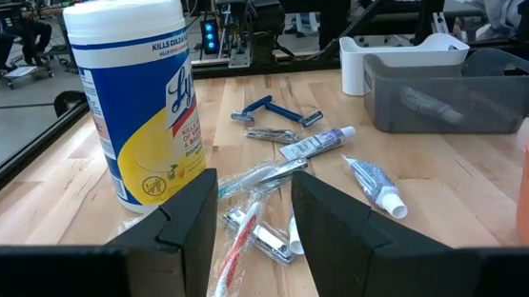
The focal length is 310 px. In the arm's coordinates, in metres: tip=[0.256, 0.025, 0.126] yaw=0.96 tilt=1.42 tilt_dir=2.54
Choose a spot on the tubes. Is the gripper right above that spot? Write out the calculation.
Tubes: at (315, 143)
Going straight down, the gripper lands: below the image
Offset right in the image: about 0.073 m
Offset up in the image: about 0.188 m
Image right, in the arm's axes = (cos(yaw), sin(yaw)) = (cos(0.96), sin(0.96)) = (0.574, 0.819)
Image up, in the arm's axes = (-sin(yaw), cos(yaw)) = (-0.819, 0.574)
Move = offset right * image right + offset up * image up = 0.073 * (0.574, 0.819) + 0.188 * (-0.819, 0.574) = (-0.112, 0.168) m
Target = tip + move = (0.256, 0.025) + (-0.112, 0.168) = (0.144, 0.193) m
Distance to move = sqrt((-0.112)^2 + 0.168^2) = 0.202 m
Lined up (within 0.02 m)? 0.202 >= 0.02, so no
